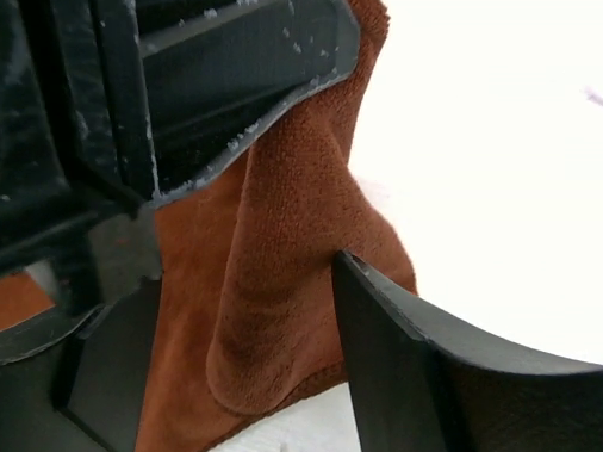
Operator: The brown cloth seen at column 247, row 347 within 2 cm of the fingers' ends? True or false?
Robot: false
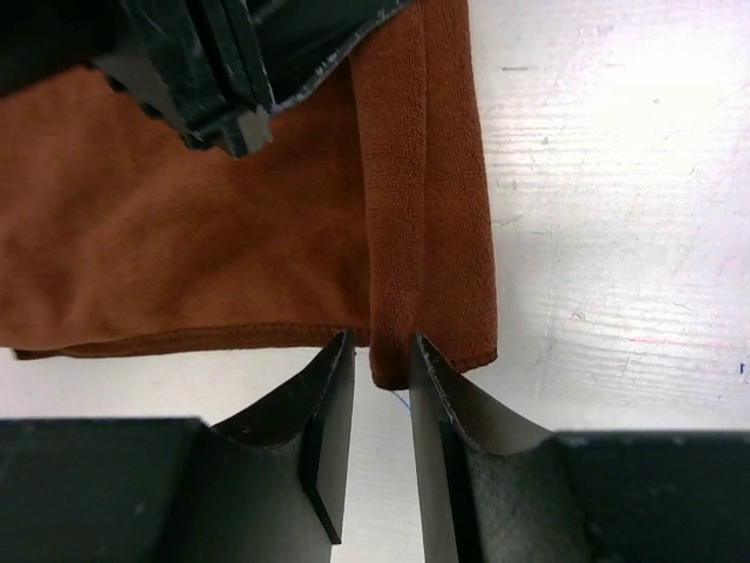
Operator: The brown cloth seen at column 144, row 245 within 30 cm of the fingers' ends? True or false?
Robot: true
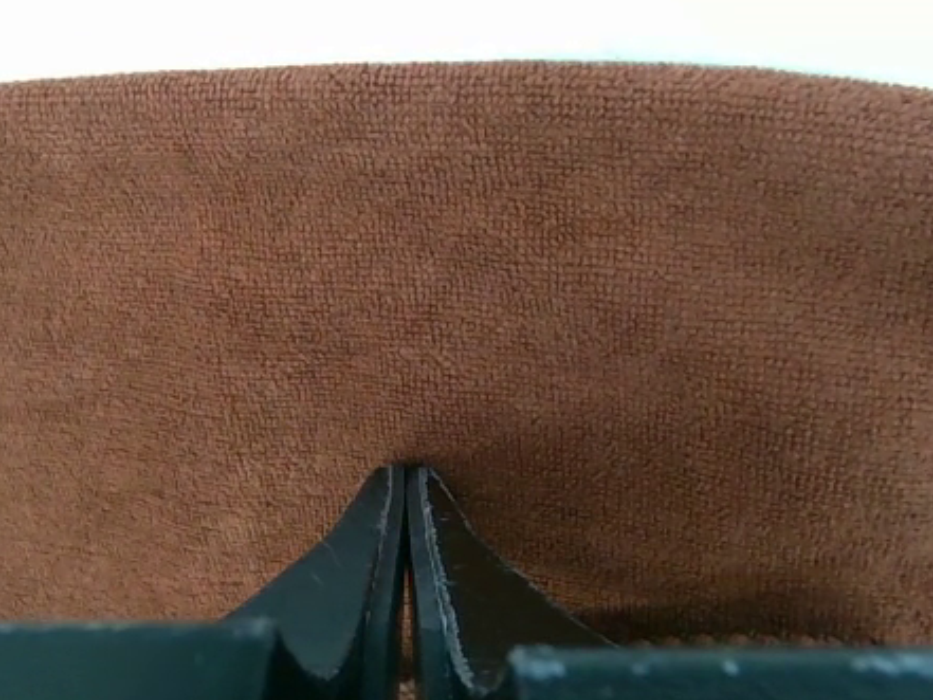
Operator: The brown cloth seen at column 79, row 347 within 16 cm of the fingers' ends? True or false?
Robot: true
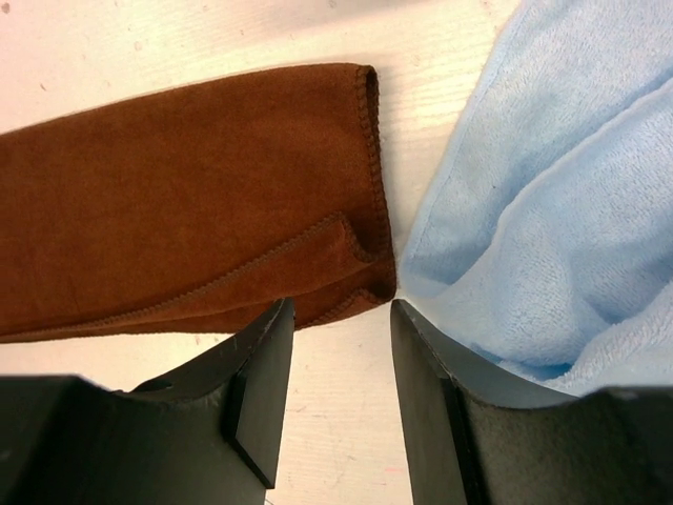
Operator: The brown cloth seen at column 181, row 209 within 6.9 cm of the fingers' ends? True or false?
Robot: false
